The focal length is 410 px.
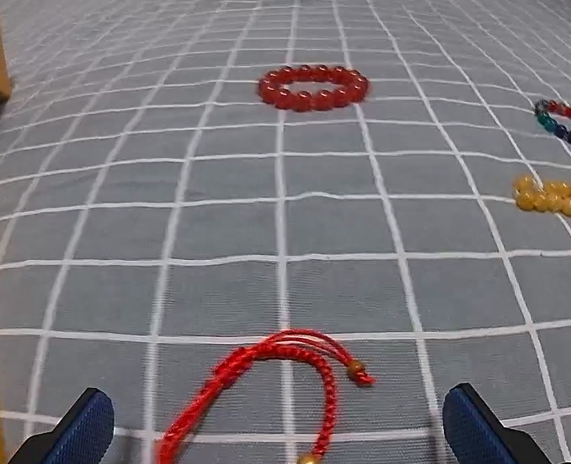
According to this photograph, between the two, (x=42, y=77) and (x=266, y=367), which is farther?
(x=42, y=77)

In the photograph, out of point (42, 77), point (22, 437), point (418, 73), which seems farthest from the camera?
point (42, 77)

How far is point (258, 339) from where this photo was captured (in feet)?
0.477

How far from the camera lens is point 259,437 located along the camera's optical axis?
12.1 centimetres

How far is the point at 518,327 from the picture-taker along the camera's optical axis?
0.142 meters

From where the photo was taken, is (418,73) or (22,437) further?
(418,73)

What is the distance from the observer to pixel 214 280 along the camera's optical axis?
164 mm

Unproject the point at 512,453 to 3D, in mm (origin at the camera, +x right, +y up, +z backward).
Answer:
(50, -46, -69)

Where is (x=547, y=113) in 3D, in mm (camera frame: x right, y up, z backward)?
(199, 96, -259)

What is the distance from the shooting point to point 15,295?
161 millimetres

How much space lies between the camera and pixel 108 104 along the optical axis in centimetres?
28.7

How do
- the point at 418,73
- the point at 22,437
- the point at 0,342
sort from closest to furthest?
1. the point at 22,437
2. the point at 0,342
3. the point at 418,73

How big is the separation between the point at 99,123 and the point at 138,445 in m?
0.225

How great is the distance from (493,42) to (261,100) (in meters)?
0.328

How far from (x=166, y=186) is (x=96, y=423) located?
0.136 meters

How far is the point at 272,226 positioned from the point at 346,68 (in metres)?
0.196

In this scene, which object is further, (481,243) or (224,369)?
(481,243)

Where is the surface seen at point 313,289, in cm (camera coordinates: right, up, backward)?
(1.1, -2.2, -15.9)

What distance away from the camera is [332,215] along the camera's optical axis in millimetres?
186

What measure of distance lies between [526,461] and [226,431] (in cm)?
9.3

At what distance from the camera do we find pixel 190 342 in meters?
0.145

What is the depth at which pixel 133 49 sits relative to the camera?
39.0 cm

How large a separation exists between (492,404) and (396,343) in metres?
0.043
